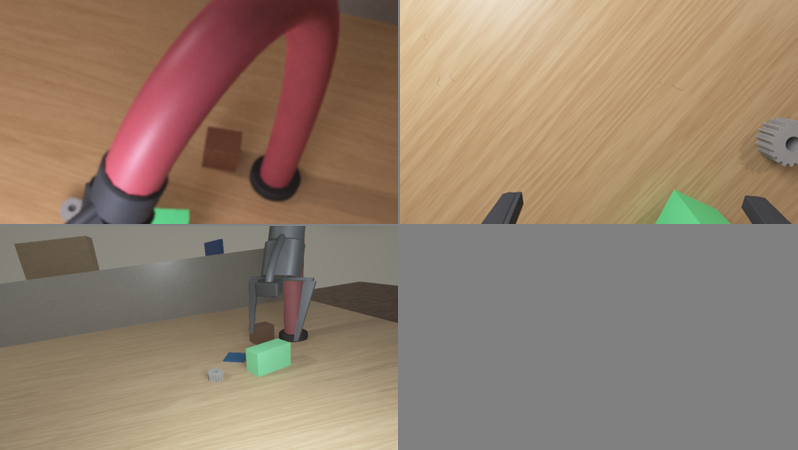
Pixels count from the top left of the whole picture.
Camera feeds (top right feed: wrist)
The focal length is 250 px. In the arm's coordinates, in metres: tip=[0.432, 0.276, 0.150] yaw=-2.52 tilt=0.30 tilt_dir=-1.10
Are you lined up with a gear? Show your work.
Gear: pixel (777, 140)
Where the gripper would land: (608, 130)
Offset right in the image ≈ 0.142 m
Offset up in the image ≈ -0.003 m
Image right, in the arm's axes = (cos(yaw), sin(yaw)) = (cos(-2.52), sin(-2.52)) = (-0.813, -0.582)
Image up, in the arm's axes = (-sin(yaw), cos(yaw)) = (0.582, -0.813)
Move = offset right × image right + offset up × image up = 0.142 × (-0.813, -0.582) + (-0.003) × (0.582, -0.813) = (-0.117, -0.080) m
Target = tip + move = (0.432, 0.276) + (-0.117, -0.080) = (0.315, 0.196) m
Length of the move = √((-0.117)² + (-0.080)²) = 0.142 m
Lined up (within 0.02 m)? 0.142 ≥ 0.02, so no
